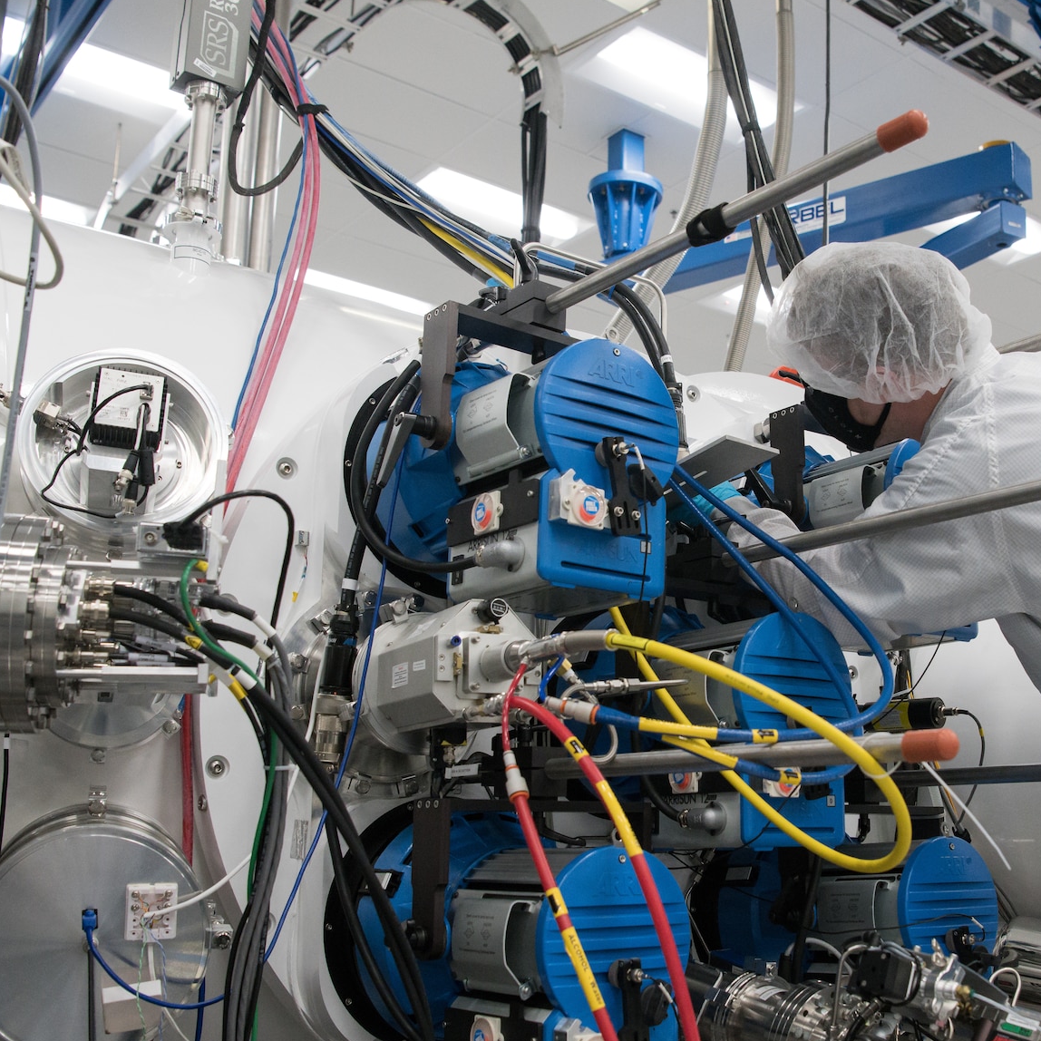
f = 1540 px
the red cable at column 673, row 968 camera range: 5.3 feet.
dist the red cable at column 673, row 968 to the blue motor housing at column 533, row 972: 0.6 feet.
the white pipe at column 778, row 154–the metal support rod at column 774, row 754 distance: 4.9 feet.
